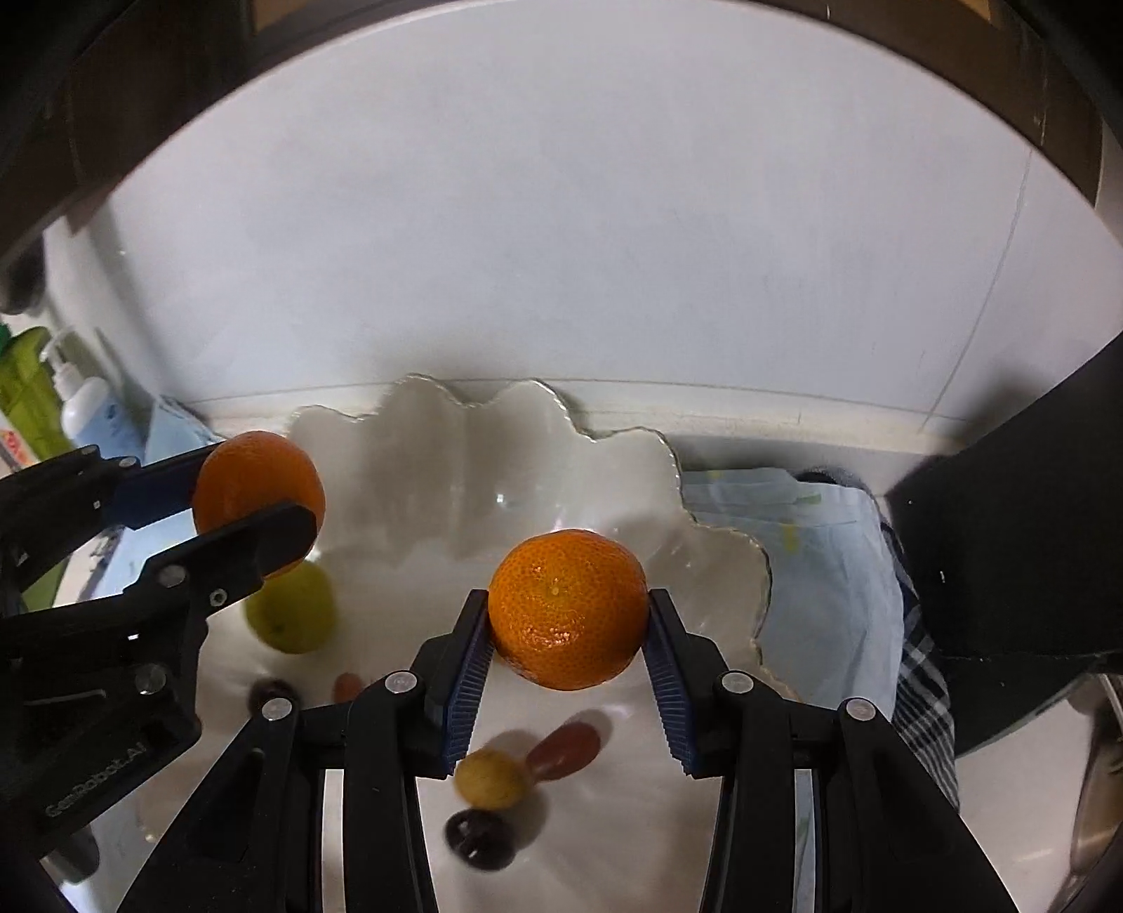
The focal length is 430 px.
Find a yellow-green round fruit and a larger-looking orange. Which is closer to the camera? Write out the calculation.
Yellow-green round fruit: at (290, 613), depth ≈ 15.6 cm
Larger-looking orange: at (567, 597), depth ≈ 9.9 cm
Depths: 9.9 < 15.6
Answer: larger-looking orange
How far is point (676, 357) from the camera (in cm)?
19.9
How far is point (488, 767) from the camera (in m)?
0.133
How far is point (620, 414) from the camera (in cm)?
22.0
